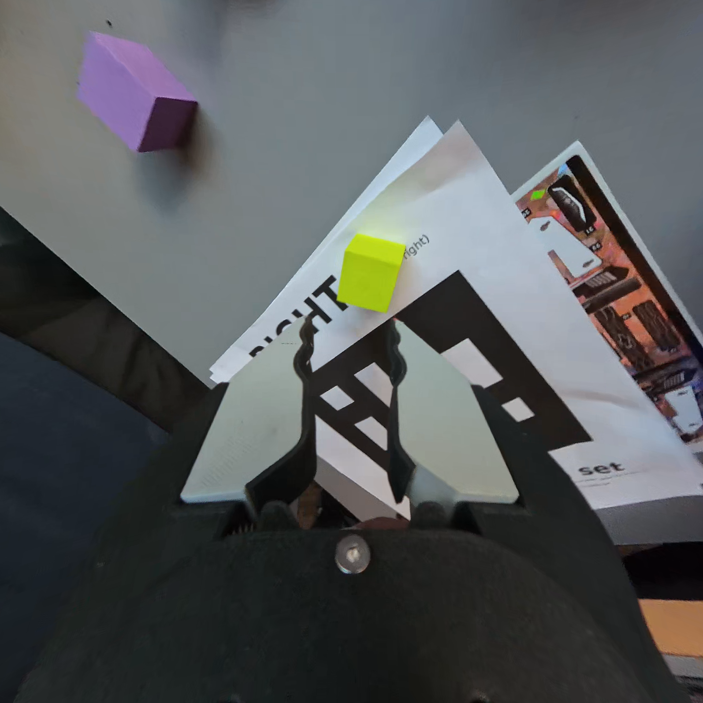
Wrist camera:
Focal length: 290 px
From where the camera stands, is the spot at pixel (x=621, y=95) or the spot at pixel (x=47, y=72) closer?
Answer: Should be the spot at pixel (x=621, y=95).
Distance of the spot at pixel (x=621, y=95) relative to the spot at pixel (x=47, y=72)? Give it in inches.
Answer: About 9.3 in, straight-line.
Which is farther out, the spot at pixel (x=370, y=8) or the spot at pixel (x=266, y=251)?
Answer: The spot at pixel (x=266, y=251), it's more distant.
From where this photo was taken, how far away is the spot at pixel (x=141, y=26)? Give it in inches.
Answer: Close to 4.6 in.
is the spot at pixel (x=554, y=97) further away than 2 in from cam
Answer: yes
Please report the distance between the lens and the spot at pixel (x=379, y=70). Give it in inches.
Answer: It's roughly 4.4 in from the lens.
